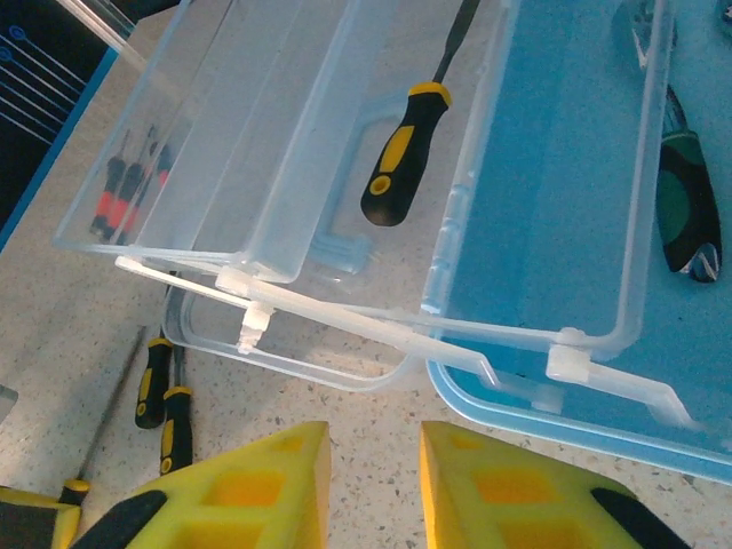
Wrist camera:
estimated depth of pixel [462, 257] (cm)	17
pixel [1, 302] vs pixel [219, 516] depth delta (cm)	44
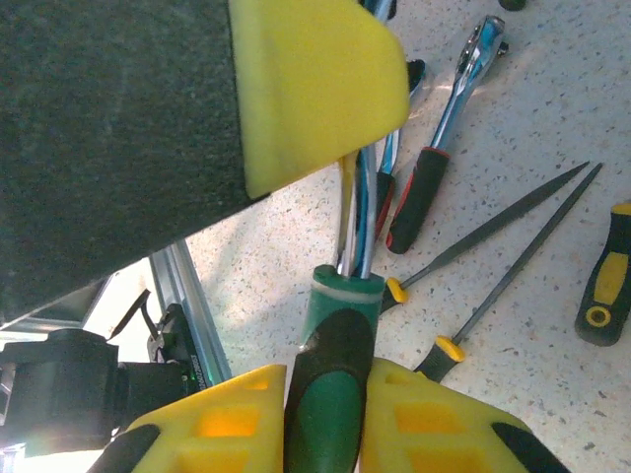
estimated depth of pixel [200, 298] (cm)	40
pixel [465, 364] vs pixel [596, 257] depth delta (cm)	3
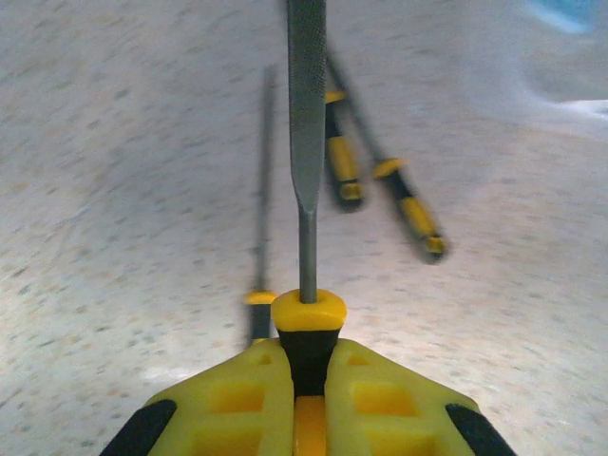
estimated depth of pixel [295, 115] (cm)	8
